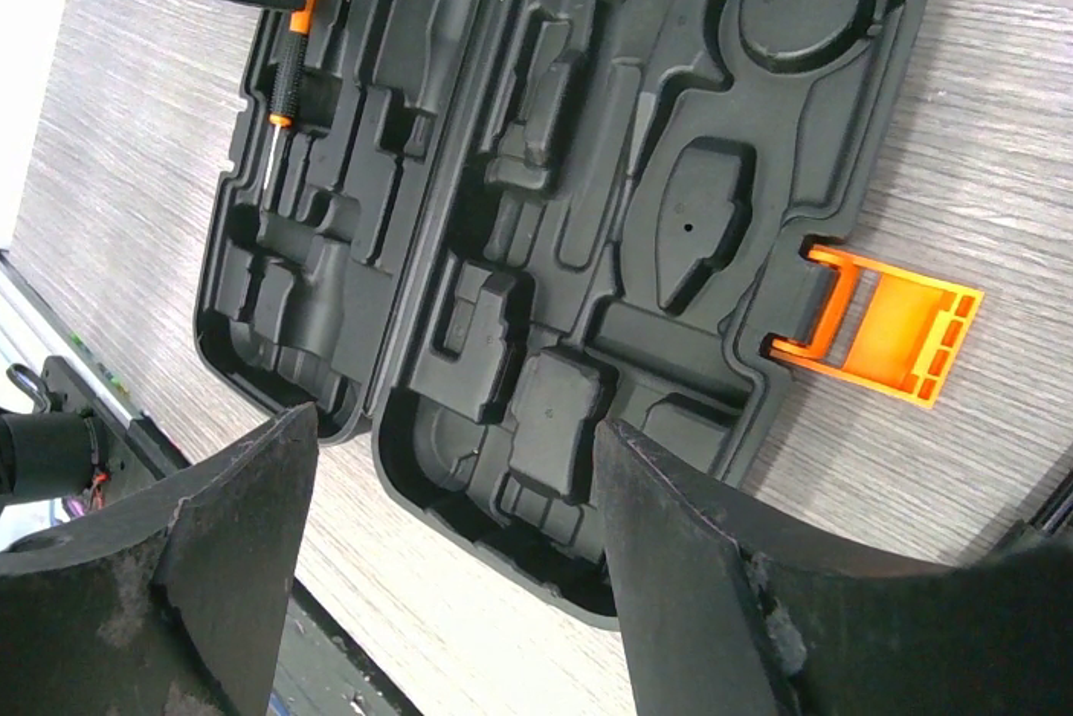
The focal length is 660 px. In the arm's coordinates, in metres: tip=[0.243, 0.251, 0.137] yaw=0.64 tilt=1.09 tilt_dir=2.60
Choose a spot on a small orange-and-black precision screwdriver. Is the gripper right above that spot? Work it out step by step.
Small orange-and-black precision screwdriver: at (293, 43)
Where the gripper would land: (654, 418)
Error right in the image ≈ -0.168 m
Error up in the image ≈ 0.188 m
Image right, in the arm's axes = (cos(yaw), sin(yaw)) = (cos(0.64), sin(0.64)) = (0.802, 0.597)
Image up, in the arm's axes = (-sin(yaw), cos(yaw)) = (-0.597, 0.802)
Move = error right · image right + error up · image up = -0.168 · (0.802, 0.597) + 0.188 · (-0.597, 0.802) = (-0.247, 0.050) m
Goal = tip + move = (0.243, 0.251) + (-0.247, 0.050) = (-0.004, 0.301) m
Length of the move = √((-0.247)² + 0.050²) = 0.252 m
Lined up (within 0.02 m)? 0.252 ≥ 0.02, so no
